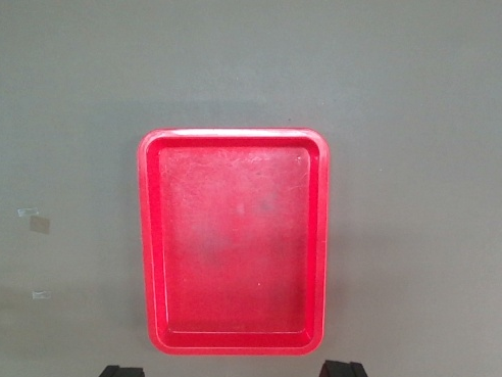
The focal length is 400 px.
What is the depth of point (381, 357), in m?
0.633
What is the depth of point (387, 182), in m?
0.575
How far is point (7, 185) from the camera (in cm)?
58.2
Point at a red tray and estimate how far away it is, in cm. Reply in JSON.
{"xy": [233, 199], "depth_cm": 58.2}
